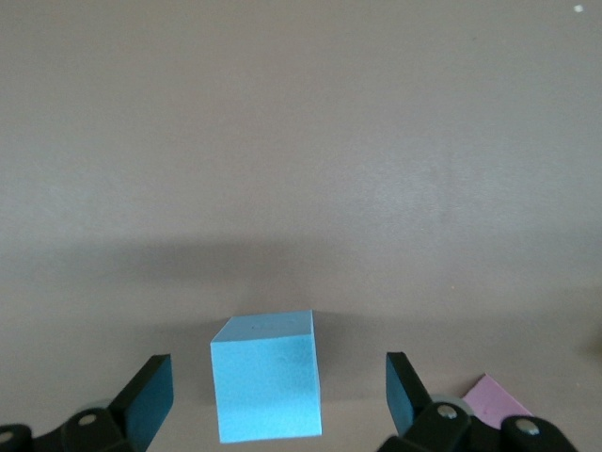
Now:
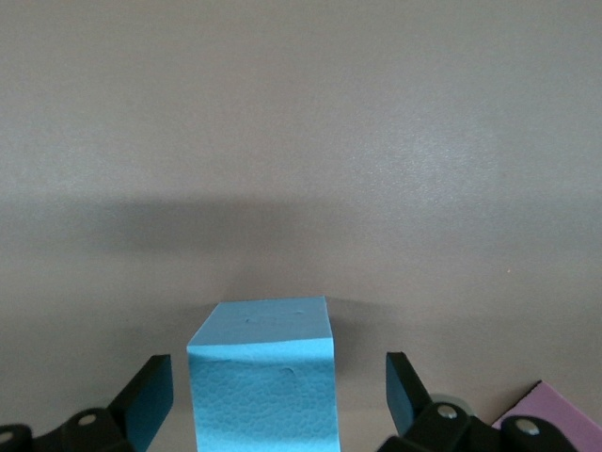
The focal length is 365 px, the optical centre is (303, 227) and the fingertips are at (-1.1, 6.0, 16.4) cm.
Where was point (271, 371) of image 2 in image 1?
[269, 360]
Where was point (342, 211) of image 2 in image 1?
[323, 245]
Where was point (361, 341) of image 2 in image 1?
[341, 344]
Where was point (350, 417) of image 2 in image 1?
[334, 407]
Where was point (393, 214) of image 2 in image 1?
[361, 246]
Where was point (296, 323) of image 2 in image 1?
[288, 328]
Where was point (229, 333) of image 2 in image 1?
[239, 335]
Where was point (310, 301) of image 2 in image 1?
[301, 313]
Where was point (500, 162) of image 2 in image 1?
[440, 205]
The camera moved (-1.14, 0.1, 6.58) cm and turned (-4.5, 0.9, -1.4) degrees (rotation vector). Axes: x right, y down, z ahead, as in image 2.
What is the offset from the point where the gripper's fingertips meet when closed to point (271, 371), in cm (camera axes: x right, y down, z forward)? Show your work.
Same point in image 1: (269, 360)
Lens distortion: small
Corrected for the turn = (269, 360) rotated by (4.5, -0.9, 1.4) degrees = (261, 328)
Disparity in y = 328 − 371 = -43 px
Pixels from centre = 328 − 227 = 101 px
Depth = (focal length × move down − pixels from centre × move ahead) ÷ disparity = (365 × 0.1 − 101 × 6.58) ÷ (-43) = (36.5 − 664.58) ÷ (-43) = -628.08 ÷ (-43) = 14.6 cm
Right of the camera = (x − centre x) × depth ÷ focal length = (271 − 303) × 14.6 ÷ 365 = -1.3 cm
Down from the camera = (y − centre y) × depth ÷ focal length = (371 − 227) × 14.6 ÷ 365 = 5.8 cm
From the fingertips = (right, down, depth) − fingertips = (-1.3, 5.8, 14.6) − (-1.1, 6.0, 16.4) = (-0.2, -0.2, -1.8) cm
Between the fingers? yes
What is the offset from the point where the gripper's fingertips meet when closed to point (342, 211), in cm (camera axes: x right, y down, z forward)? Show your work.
Same point in image 1: (323, 245)
Lens distortion: small
Corrected for the turn = (323, 245) rotated by (4.5, -0.9, 1.4) degrees = (317, 217)
Disparity in x = 317 − 342 = -25 px
Pixels from centre = 317 − 303 = 14 px
Depth = (focal length × move right − pixels from centre × move ahead) ÷ disparity = (365 × (-1.14) − 14 × 6.58) ÷ (-25) = (-416.1 − 92.12) ÷ (-25) = -508.22 ÷ (-25) = 20.3 cm
Right of the camera = (x − centre x) × depth ÷ focal length = (342 − 303) × 20.3 ÷ 365 = 2.2 cm
Down from the camera = (y − centre y) × depth ÷ focal length = (211 − 227) × 20.3 ÷ 365 = -0.9 cm
From the fingertips = (right, down, depth) − fingertips = (2.2, -0.9, 20.3) − (-1.1, 6.0, 16.4) = (3.3, -6.9, 3.9) cm
Between the fingers? no
